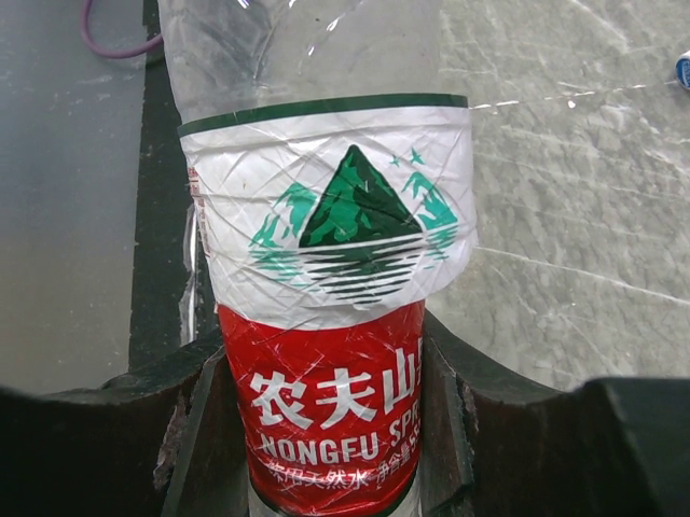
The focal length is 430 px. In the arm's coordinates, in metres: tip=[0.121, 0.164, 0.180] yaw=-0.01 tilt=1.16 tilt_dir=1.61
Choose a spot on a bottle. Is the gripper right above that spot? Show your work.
Bottle: pixel (329, 155)
Spot straight below the gripper: (337, 308)
Offset right in the picture ≈ 0.012 m
Offset up in the picture ≈ 0.010 m
Picture right, in the arm's axes = (cos(yaw), sin(yaw)) = (cos(-0.01), sin(-0.01)) = (1.000, -0.010)
Picture up, in the arm's axes = (-sin(yaw), cos(yaw)) = (0.010, 1.000)
Move = offset right × picture right + offset up × picture up = 0.012 × (1.000, -0.010) + 0.010 × (0.010, 1.000) = (0.012, 0.010) m
Target = tip + move = (0.121, 0.164) + (0.012, 0.010) = (0.133, 0.174) m
Distance to move = √(0.012² + 0.010²) = 0.016 m
Lined up (within 0.02 m)? 0.016 < 0.02, so yes
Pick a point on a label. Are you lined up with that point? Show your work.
Label: pixel (336, 204)
Spot straight below the gripper: (337, 308)
Offset right in the picture ≈ 0.013 m
Offset up in the picture ≈ 0.003 m
Picture right, in the arm's axes = (cos(yaw), sin(yaw)) = (cos(-0.01), sin(-0.01)) = (1.000, -0.010)
Picture up, in the arm's axes = (-sin(yaw), cos(yaw)) = (0.010, 1.000)
Move = offset right × picture right + offset up × picture up = 0.013 × (1.000, -0.010) + 0.003 × (0.010, 1.000) = (0.013, 0.003) m
Target = tip + move = (0.121, 0.164) + (0.013, 0.003) = (0.134, 0.167) m
Distance to move = √(0.013² + 0.003²) = 0.013 m
Lined up (within 0.02 m)? 0.013 < 0.02, so yes
